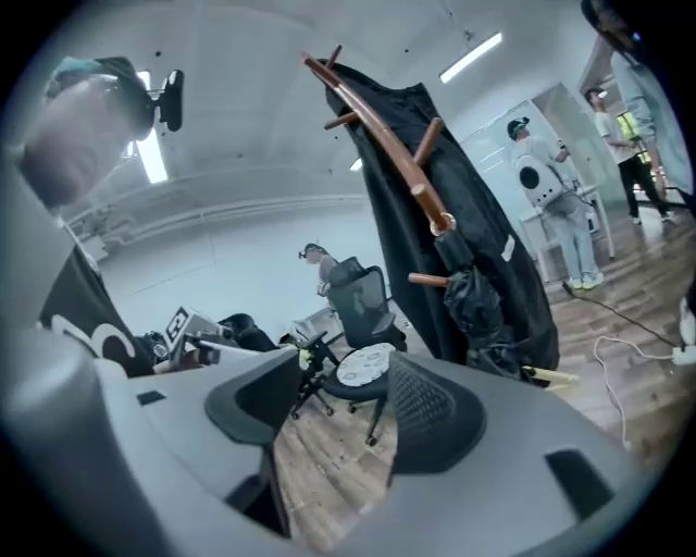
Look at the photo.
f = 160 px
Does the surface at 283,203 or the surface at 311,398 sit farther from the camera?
Probably the surface at 283,203.
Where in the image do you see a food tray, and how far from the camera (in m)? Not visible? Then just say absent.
absent
